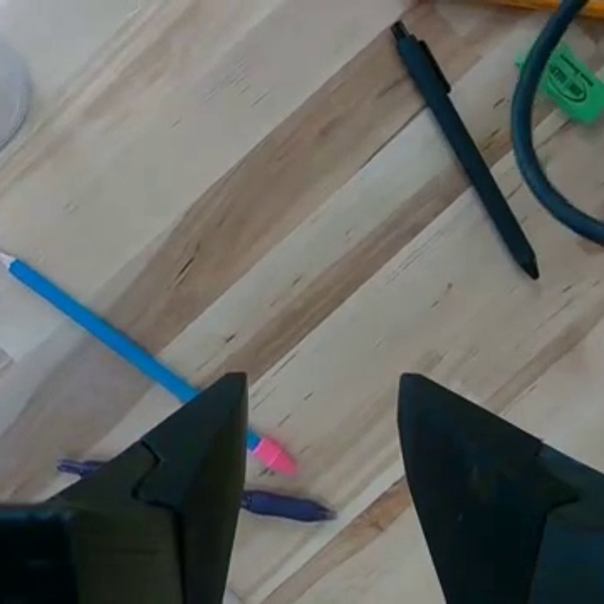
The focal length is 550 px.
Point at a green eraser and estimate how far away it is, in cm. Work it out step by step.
Pixel: (571, 84)
Edges: (549, 63), (601, 113)
Size in pixels = √((601 - 549)² + (113 - 63)²) = 72 px
Real size ≈ 3.7 cm
Depth = focal length · real size / size in pixels = 550 · 3.7 / 72 = 28.3 cm
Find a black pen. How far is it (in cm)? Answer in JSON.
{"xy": [421, 66], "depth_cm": 27.1}
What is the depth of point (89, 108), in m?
0.273
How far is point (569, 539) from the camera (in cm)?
5.5
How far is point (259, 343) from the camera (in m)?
0.281
